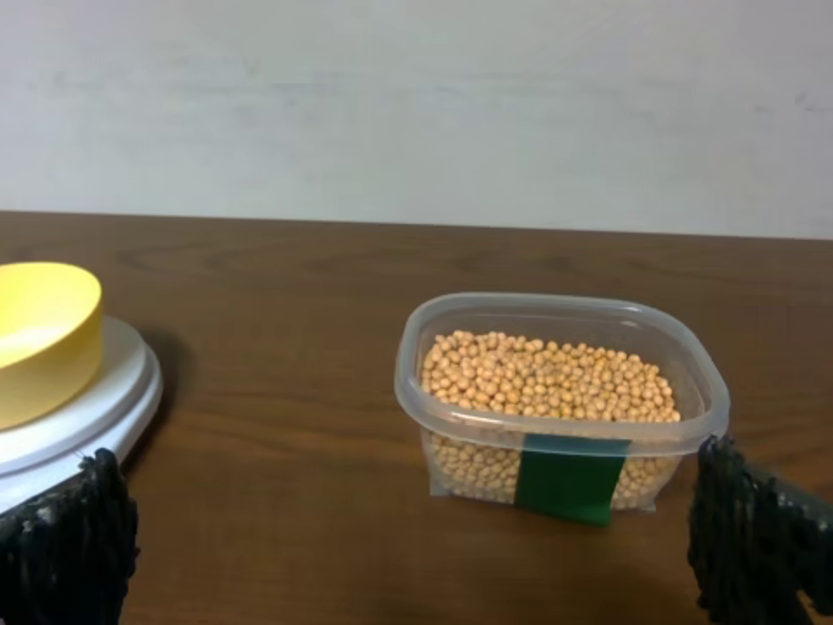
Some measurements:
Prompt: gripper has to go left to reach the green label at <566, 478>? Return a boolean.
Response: False

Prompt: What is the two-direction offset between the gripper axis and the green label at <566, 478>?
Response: Right: 79 millimeters, then down: 114 millimeters

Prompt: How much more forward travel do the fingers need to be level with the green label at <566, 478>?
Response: About 140 millimeters

